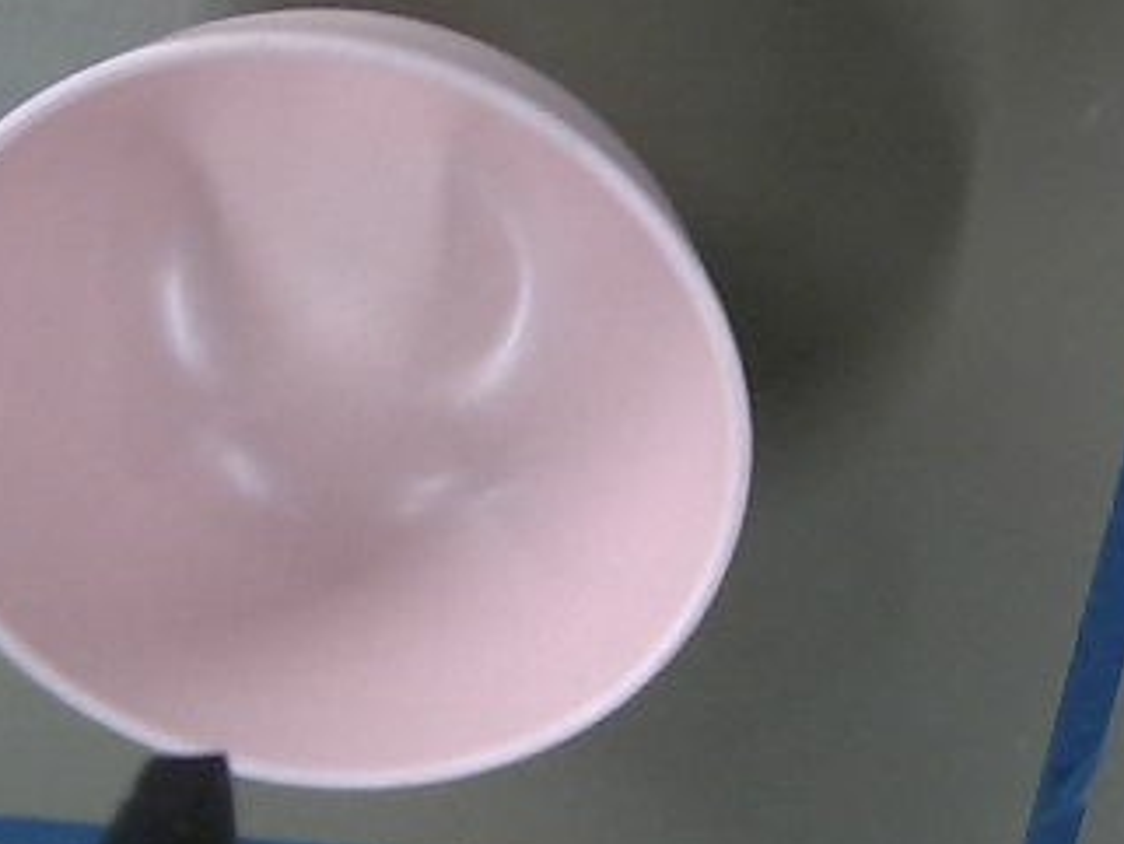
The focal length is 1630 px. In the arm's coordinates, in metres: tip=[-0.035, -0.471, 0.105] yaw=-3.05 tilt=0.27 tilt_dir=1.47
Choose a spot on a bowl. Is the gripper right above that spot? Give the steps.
Bowl: at (316, 393)
Going straight down, the gripper lands at: (713, 456)
Gap right in the image ≈ -0.068 m
Gap up in the image ≈ -0.019 m (as if seen from straight overhead; perspective puts the point's pixel above the landing spot)
Image right, in the arm's axes = (cos(yaw), sin(yaw)) = (cos(-3.05), sin(-3.05)) = (-0.996, -0.091)
Image up, in the arm's axes = (-sin(yaw), cos(yaw)) = (0.091, -0.996)
Move = gap right × image right + gap up × image up = -0.068 × (-0.996, -0.091) + (-0.019) × (0.091, -0.996) = (0.066, 0.025) m
Target = tip + move = (-0.035, -0.471) + (0.066, 0.025) = (0.031, -0.446) m
Length of the move = √(0.066² + 0.025²) = 0.071 m
Lined up (within 0.02 m)? 0.071 ≥ 0.02, so no
